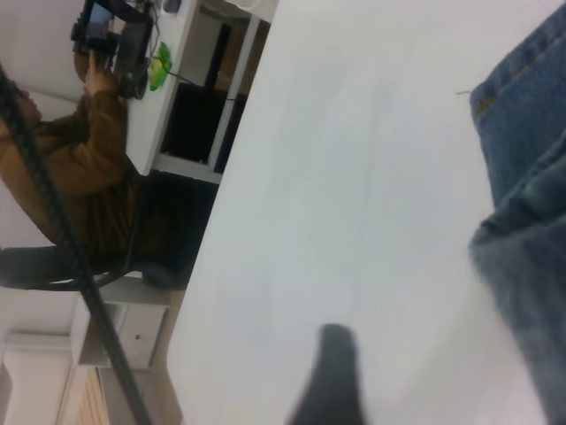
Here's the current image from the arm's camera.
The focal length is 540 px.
**Is the spot at pixel (462, 245) further back in the scene than the brown sleeve? Yes or no?**
No

